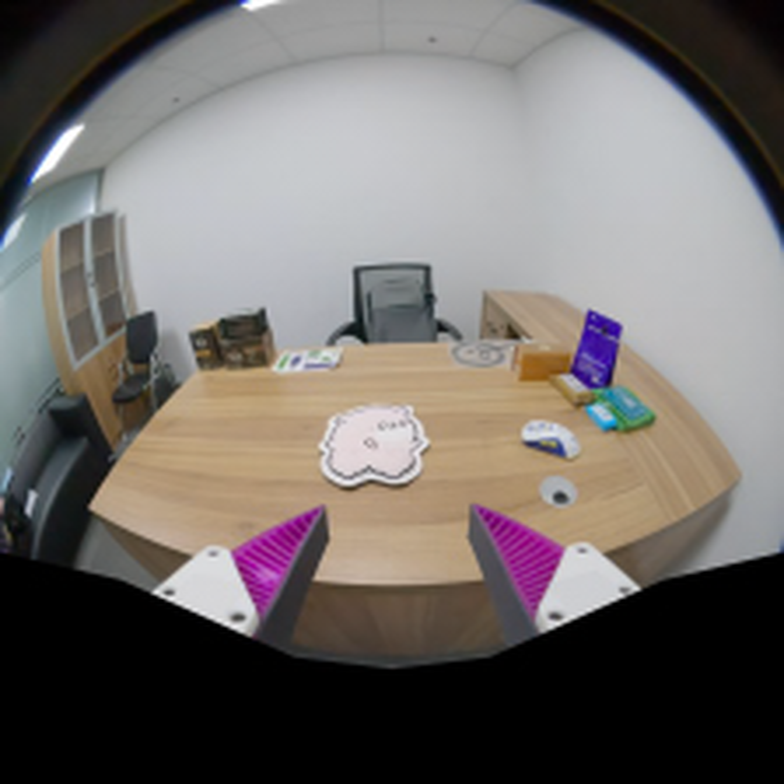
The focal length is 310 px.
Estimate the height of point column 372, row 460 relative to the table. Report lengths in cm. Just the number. 1.6
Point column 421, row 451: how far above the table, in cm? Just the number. 0.0
